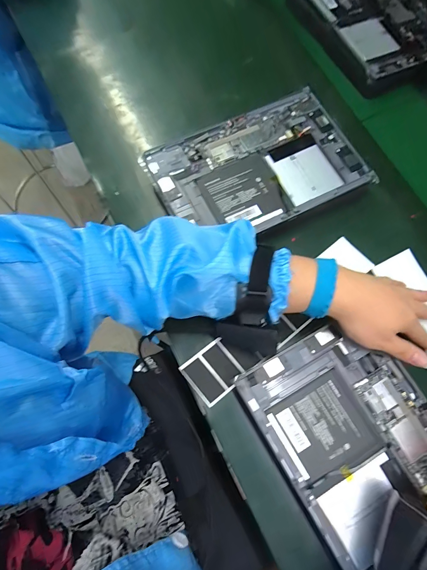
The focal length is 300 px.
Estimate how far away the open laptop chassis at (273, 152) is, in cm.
39.9
